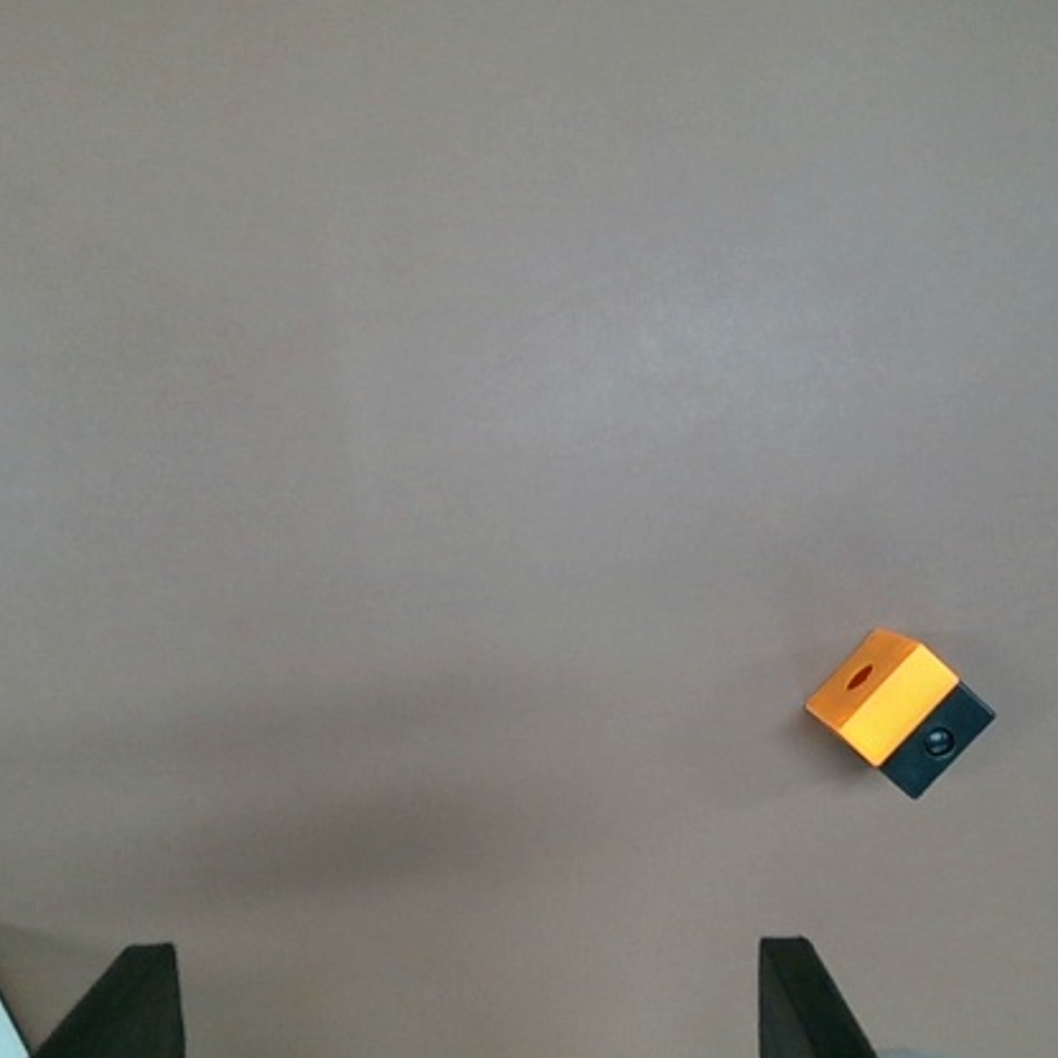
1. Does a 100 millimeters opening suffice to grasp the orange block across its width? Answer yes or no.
yes
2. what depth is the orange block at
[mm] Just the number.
576
